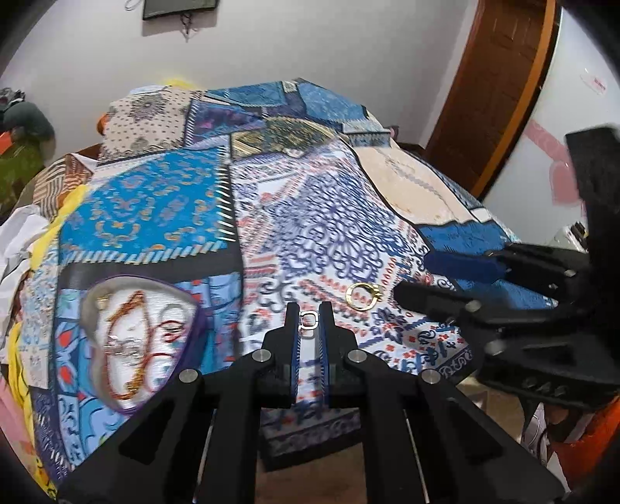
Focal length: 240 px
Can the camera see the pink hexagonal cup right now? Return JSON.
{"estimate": false}
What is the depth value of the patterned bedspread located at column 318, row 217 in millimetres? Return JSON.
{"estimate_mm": 189}
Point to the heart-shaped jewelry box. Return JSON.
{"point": [135, 333]}
